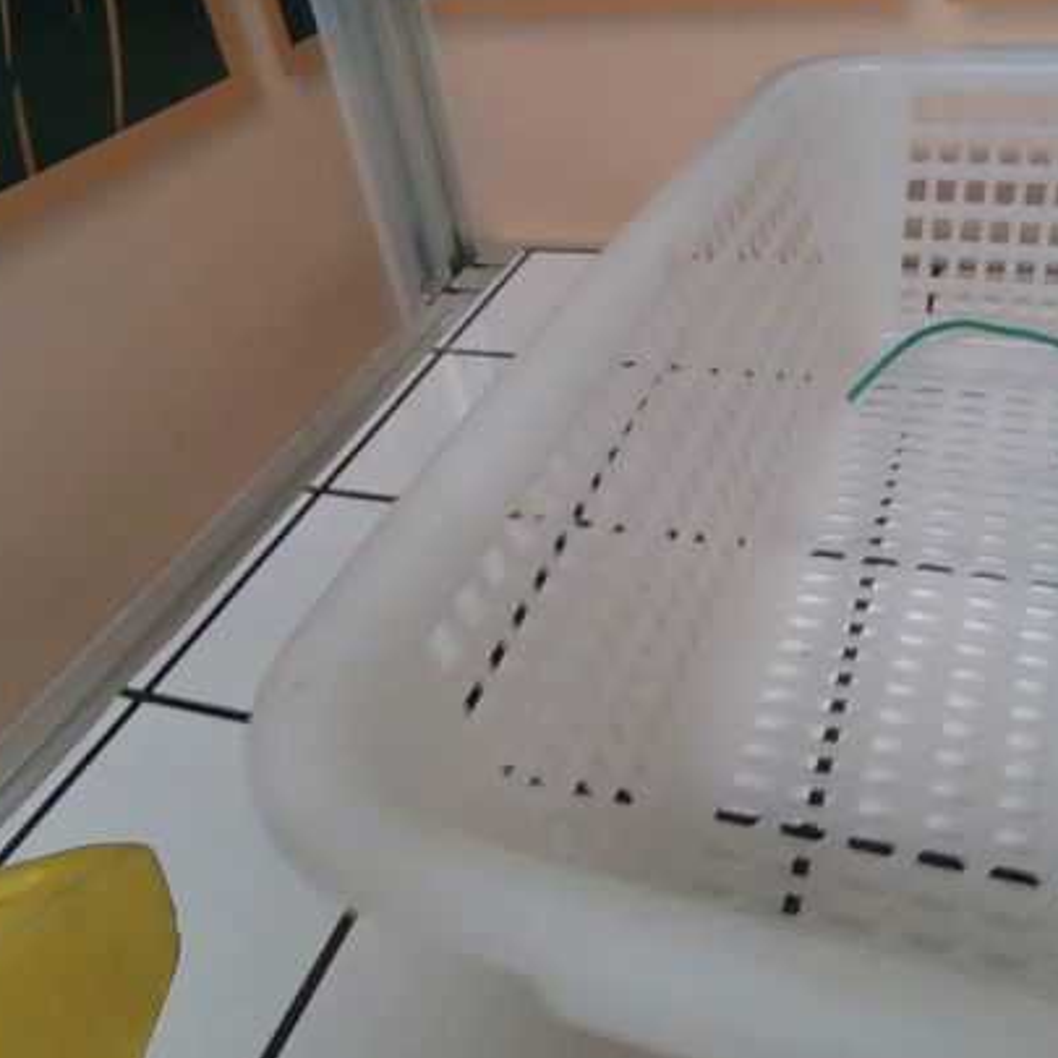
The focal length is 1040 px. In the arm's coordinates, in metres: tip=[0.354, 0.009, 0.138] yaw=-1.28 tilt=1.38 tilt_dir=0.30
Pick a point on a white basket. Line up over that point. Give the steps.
White basket: pixel (620, 931)
Going straight down, the gripper lands at: (700, 1037)
Gap right in the picture ≈ -0.009 m
Gap up in the picture ≈ 0.012 m
Picture right, in the arm's axes = (cos(yaw), sin(yaw)) = (cos(-1.28), sin(-1.28)) = (0.287, -0.958)
Picture up, in the arm's axes = (-sin(yaw), cos(yaw)) = (0.958, 0.287)
Move = gap right · picture right + gap up · picture up = -0.009 · (0.287, -0.958) + 0.012 · (0.958, 0.287) = (0.009, 0.012) m
Target = tip + move = (0.354, 0.009) + (0.009, 0.012) = (0.363, 0.021) m
Distance to move = √(0.009² + 0.012²) = 0.015 m
Lined up to begin with (within 0.02 m)? 0.015 < 0.02, so yes
